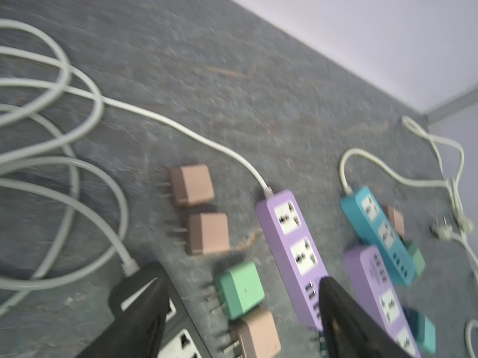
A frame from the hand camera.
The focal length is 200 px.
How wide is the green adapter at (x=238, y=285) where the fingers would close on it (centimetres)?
5.0 cm
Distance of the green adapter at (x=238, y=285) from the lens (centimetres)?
21.9 cm
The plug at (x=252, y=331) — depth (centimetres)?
21.1 cm
